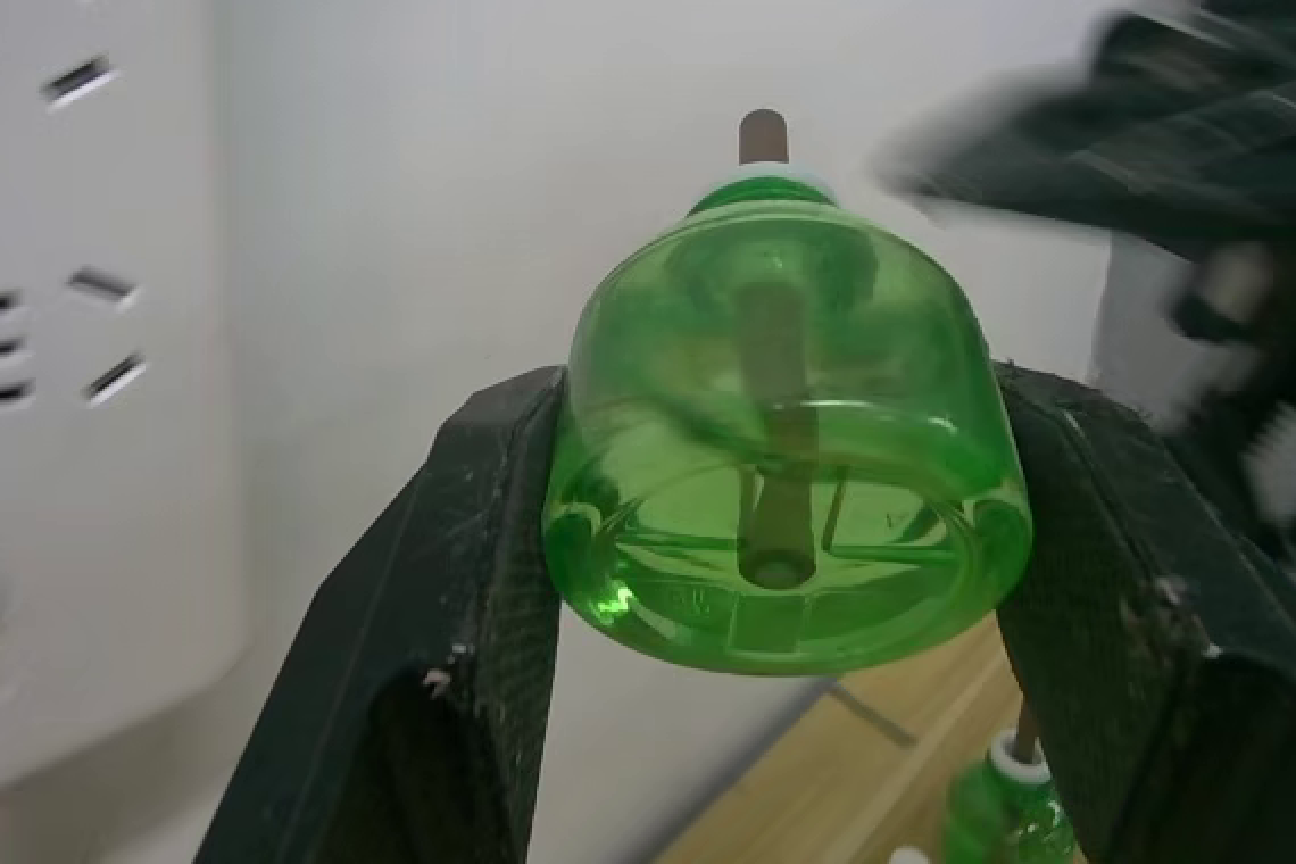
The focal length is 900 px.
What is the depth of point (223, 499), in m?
0.162
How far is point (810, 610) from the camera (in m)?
0.082
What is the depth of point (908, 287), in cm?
8.5
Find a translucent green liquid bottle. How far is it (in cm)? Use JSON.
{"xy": [790, 487], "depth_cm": 7.3}
